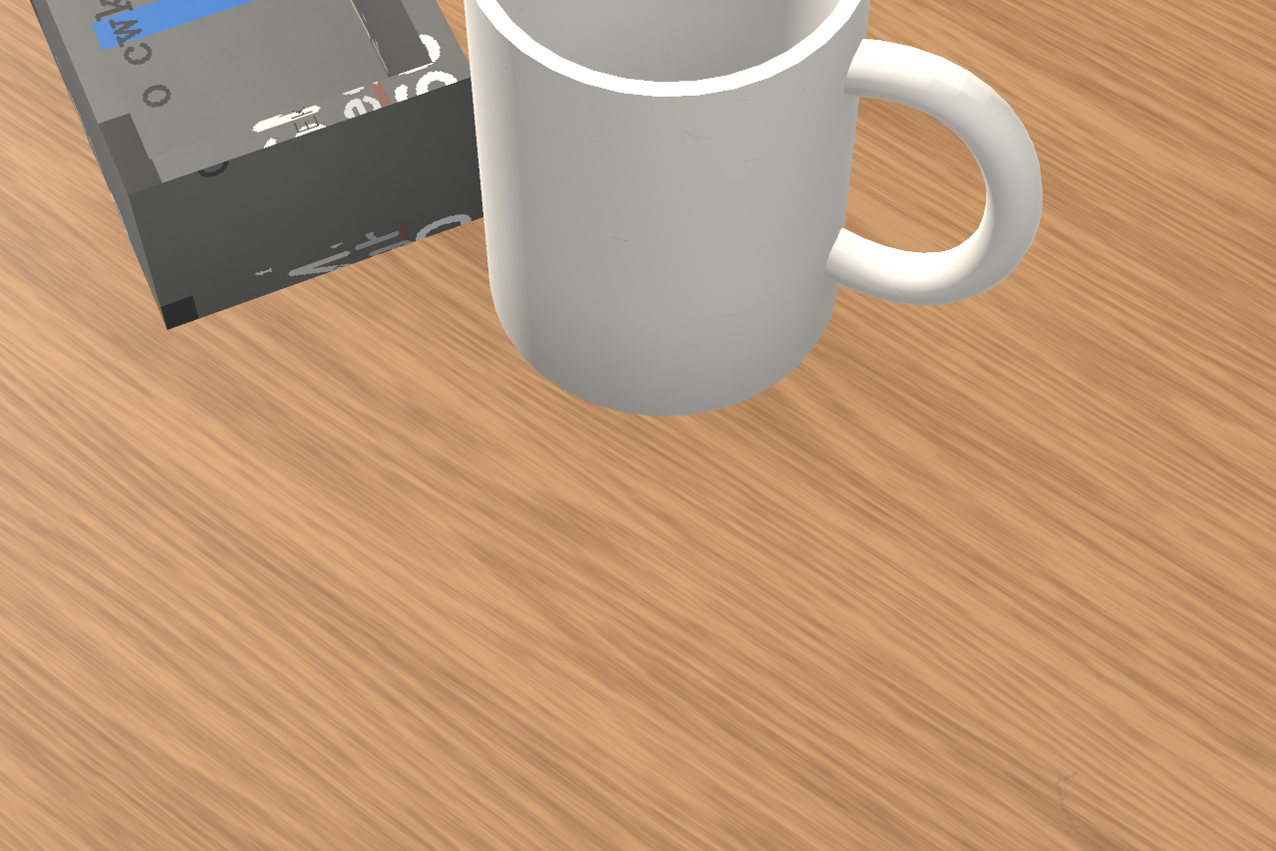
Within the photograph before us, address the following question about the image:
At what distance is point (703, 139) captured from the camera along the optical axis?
42.3 centimetres

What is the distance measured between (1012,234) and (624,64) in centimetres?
9.7

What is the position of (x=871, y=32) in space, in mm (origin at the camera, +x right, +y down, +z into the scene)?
(50, -84, 548)

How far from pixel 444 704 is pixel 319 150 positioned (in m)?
0.107

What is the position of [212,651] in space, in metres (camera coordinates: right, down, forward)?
(-0.079, 0.042, 0.471)

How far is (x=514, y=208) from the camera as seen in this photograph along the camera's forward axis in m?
0.461

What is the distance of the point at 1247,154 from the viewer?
53.0 cm

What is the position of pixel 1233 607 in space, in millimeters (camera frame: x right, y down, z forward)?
(111, 34, 476)

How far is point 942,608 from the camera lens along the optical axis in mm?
476

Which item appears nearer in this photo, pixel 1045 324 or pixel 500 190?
pixel 500 190

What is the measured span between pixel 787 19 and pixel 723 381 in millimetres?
70

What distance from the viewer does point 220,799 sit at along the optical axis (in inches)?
17.95

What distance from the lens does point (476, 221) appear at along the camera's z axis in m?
0.522

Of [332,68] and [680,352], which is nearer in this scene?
[680,352]

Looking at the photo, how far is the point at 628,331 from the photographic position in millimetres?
473

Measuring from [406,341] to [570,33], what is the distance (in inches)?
2.71

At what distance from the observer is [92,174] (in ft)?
1.733

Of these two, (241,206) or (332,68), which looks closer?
(241,206)

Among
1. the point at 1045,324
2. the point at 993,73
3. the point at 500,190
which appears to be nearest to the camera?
the point at 500,190

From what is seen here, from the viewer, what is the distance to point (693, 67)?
0.511m

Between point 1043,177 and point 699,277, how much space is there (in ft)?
0.340

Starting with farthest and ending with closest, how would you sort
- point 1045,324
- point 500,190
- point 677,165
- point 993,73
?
1. point 993,73
2. point 1045,324
3. point 500,190
4. point 677,165
